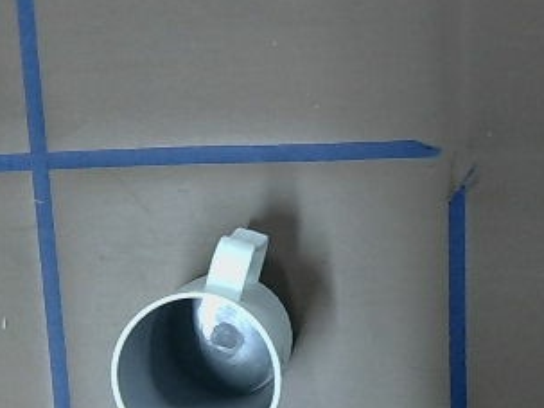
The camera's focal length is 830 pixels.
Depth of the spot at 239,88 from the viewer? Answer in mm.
484
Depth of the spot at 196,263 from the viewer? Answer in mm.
496
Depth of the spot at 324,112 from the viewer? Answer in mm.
479
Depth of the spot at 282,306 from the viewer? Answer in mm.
486
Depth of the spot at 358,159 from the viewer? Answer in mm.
478
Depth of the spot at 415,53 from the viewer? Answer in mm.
470
